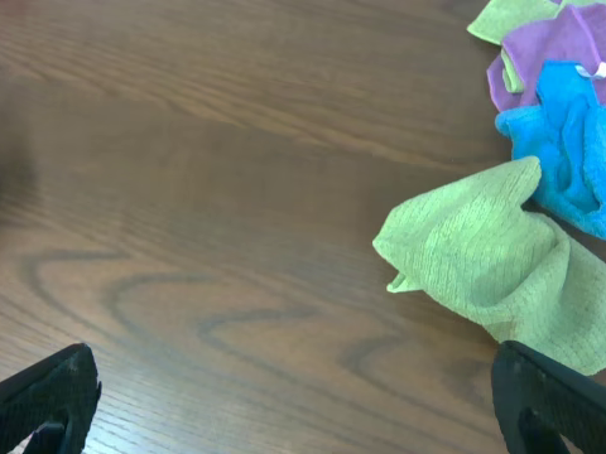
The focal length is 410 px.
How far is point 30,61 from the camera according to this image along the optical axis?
506 mm

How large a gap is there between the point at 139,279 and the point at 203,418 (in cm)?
14.4

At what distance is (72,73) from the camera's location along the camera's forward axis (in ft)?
1.631

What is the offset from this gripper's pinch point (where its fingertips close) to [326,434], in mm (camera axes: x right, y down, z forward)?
(23, 140, 249)

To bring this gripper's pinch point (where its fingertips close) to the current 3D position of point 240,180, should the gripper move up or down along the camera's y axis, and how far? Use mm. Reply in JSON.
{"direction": "up", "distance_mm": 84}

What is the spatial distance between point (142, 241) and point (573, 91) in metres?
0.463

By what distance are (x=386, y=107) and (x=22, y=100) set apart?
17.29 inches

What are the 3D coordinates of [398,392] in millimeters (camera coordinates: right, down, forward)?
(82, 143, 357)

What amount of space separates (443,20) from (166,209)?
0.422 m

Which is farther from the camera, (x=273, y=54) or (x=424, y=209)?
(x=273, y=54)

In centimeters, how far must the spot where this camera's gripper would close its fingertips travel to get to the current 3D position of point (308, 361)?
28.4

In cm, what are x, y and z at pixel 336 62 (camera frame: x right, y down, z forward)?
(4.1, -20.2, 50.3)

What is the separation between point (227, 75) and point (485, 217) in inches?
13.22

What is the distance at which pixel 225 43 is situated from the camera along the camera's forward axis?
515 millimetres

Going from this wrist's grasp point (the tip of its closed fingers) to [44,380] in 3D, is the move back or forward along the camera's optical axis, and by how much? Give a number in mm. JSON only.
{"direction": "back", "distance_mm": 20}

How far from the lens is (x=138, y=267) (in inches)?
15.73

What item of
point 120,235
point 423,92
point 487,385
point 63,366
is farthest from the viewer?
point 423,92

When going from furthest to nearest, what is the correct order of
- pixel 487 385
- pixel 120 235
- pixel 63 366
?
pixel 120 235, pixel 487 385, pixel 63 366

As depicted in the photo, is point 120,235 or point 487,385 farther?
point 120,235

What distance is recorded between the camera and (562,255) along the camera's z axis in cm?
35.6

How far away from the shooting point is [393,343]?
372 mm

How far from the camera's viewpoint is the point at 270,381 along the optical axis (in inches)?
14.16

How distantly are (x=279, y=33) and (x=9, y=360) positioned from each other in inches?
18.50

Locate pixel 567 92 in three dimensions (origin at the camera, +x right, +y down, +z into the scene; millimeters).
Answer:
(267, -136, 420)

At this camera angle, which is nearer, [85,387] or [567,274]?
[85,387]

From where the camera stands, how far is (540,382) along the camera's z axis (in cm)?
7.8

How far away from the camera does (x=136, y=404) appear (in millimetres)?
351
